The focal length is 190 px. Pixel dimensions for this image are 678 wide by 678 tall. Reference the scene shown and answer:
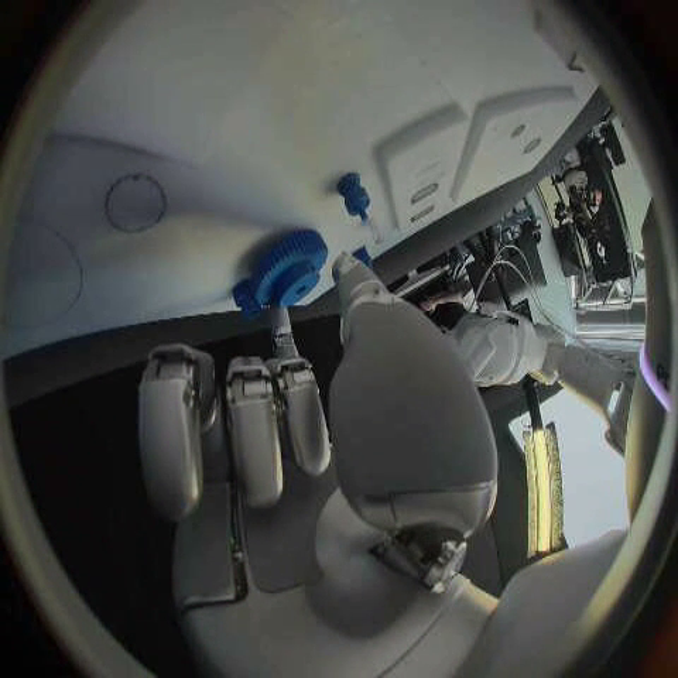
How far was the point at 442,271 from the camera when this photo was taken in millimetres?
1285

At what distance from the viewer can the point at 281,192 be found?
0.262 feet

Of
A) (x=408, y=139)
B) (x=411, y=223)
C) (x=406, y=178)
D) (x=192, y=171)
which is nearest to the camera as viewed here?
(x=192, y=171)

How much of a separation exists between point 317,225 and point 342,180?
3.5 cm

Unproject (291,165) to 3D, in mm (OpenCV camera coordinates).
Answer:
(-18, -60, 68)

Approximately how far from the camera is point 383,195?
0.385 feet

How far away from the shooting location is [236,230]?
85 millimetres

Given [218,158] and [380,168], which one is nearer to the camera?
[218,158]

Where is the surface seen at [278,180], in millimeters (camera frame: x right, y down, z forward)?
(-25, -57, 72)

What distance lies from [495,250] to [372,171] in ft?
2.232

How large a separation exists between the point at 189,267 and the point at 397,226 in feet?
0.591

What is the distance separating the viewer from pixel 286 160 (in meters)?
0.064

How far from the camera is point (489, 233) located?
480 millimetres

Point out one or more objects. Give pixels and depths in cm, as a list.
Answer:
- gear (287, 266): 12.1 cm

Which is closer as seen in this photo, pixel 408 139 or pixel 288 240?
pixel 408 139

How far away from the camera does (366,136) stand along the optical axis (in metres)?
0.067

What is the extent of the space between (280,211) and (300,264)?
37mm

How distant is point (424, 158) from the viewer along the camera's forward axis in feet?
0.276
